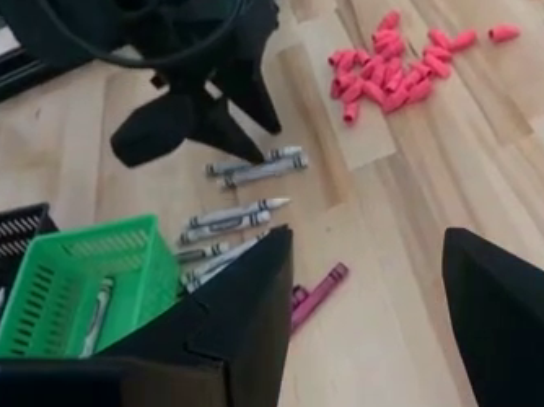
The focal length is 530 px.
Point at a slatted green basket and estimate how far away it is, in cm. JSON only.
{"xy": [119, 251], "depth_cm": 40.3}
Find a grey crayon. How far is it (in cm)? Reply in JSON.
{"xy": [289, 163], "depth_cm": 43.7}
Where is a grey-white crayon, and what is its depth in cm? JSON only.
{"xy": [267, 204], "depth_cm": 41.6}
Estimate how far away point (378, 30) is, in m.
0.50
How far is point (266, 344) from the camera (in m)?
0.08
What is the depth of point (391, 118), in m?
0.44
